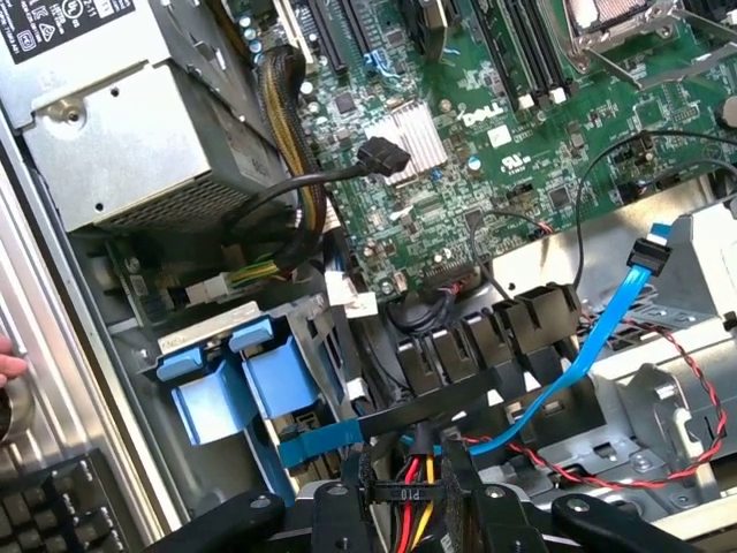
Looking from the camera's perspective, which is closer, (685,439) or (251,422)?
(685,439)

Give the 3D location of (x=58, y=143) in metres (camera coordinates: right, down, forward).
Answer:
(-0.118, -0.053, 0.171)

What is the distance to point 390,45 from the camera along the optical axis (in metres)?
0.31

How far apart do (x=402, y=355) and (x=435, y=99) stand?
6.97 inches

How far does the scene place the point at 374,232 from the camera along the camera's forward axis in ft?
1.03

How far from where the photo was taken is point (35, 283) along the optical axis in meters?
0.35

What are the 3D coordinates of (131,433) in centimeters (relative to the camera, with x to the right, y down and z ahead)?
(-9.1, 5.9, 17.3)

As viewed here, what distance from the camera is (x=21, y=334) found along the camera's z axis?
14.10 inches

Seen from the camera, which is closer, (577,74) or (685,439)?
(685,439)

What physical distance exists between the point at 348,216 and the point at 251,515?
0.783ft

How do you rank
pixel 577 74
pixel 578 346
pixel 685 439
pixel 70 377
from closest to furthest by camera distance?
pixel 685 439
pixel 578 346
pixel 577 74
pixel 70 377

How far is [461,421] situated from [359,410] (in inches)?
2.10

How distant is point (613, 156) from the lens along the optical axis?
303 millimetres

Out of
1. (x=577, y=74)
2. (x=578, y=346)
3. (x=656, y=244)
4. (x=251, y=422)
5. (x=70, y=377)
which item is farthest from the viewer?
(x=70, y=377)

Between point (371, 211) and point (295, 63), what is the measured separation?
0.353 ft

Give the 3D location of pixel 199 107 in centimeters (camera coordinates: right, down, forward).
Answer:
(-6.9, -7.1, 18.4)

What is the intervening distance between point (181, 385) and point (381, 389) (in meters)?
0.12

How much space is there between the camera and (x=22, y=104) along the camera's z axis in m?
0.17

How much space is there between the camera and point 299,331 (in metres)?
0.19

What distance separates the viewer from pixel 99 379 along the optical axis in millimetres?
173

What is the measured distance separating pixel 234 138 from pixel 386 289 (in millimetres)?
144

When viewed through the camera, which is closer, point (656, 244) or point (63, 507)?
point (656, 244)

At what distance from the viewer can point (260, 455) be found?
8.29 inches
